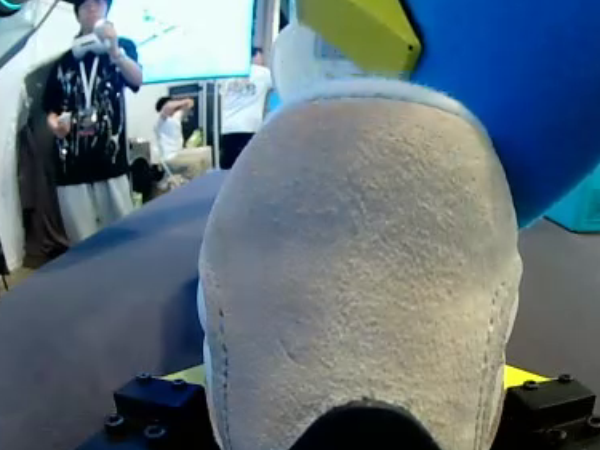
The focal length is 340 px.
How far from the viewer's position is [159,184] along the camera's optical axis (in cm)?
372.7

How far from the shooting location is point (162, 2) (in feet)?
5.00

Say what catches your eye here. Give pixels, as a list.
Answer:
- bright blue insole (541, 18)

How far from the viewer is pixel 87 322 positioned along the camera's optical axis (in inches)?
7.94

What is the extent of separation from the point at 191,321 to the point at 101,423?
0.10 metres

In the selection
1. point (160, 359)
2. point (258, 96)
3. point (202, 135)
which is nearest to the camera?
point (160, 359)

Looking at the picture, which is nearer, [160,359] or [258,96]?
[160,359]

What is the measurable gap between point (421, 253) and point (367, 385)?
0.02m

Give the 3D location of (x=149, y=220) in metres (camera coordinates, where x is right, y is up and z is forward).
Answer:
(-0.220, 0.008, 0.457)

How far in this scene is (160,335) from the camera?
0.19m

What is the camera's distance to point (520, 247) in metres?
0.30

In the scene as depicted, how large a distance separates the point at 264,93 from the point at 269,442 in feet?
10.18

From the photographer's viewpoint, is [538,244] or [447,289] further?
[538,244]

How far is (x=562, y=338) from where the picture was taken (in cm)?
15.1

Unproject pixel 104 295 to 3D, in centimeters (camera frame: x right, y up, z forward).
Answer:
(-16.4, -5.5, 24.1)

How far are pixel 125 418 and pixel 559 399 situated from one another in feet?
0.37

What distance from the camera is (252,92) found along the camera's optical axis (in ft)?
9.28

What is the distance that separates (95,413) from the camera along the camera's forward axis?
0.408 feet
